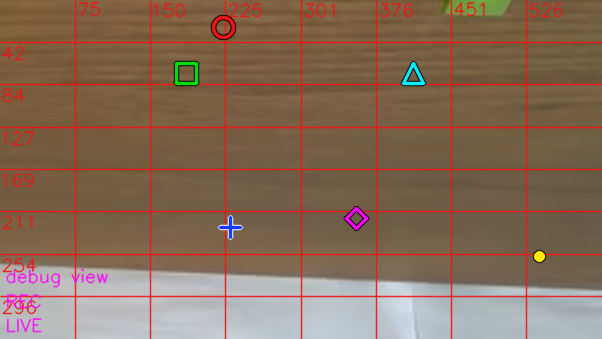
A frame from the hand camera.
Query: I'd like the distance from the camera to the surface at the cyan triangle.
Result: about 41.2 centimetres
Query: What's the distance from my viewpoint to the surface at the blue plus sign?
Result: about 56.7 centimetres
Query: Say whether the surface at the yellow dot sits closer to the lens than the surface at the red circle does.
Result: no
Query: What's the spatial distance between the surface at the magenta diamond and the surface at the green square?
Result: about 21.9 centimetres
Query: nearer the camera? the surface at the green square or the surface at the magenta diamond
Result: the surface at the green square
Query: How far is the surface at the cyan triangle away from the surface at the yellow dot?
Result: about 29.5 centimetres
